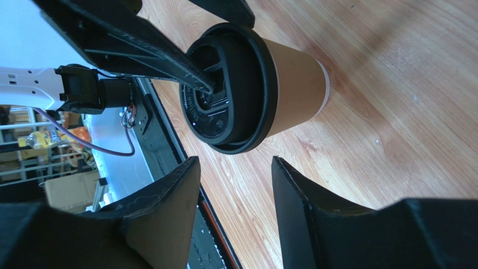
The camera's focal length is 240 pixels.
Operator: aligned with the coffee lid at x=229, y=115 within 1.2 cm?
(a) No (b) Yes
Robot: a
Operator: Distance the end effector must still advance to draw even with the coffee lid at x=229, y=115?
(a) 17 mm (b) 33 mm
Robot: a
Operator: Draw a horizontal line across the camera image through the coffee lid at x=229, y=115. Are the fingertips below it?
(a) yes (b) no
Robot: a
